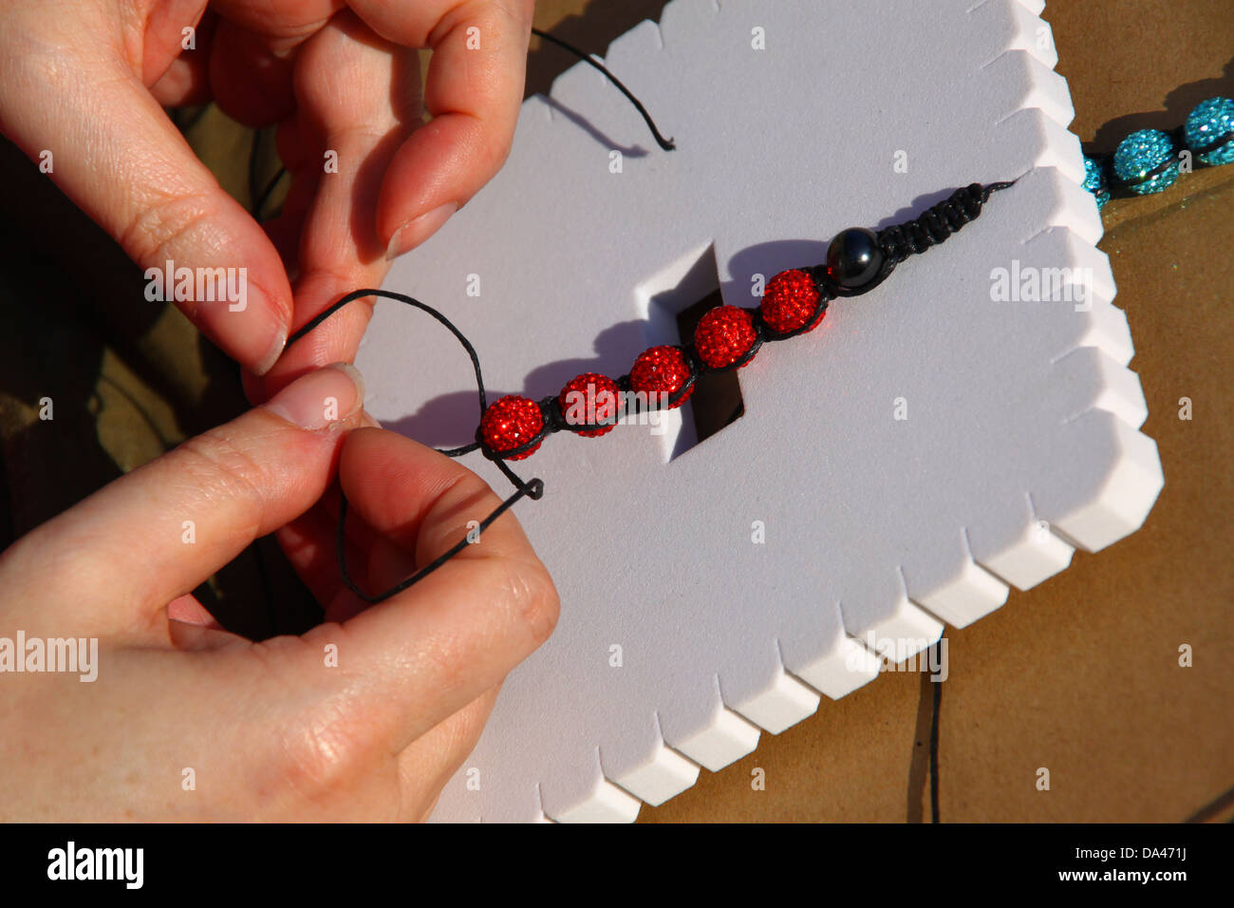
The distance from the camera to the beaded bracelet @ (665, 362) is 7 in.
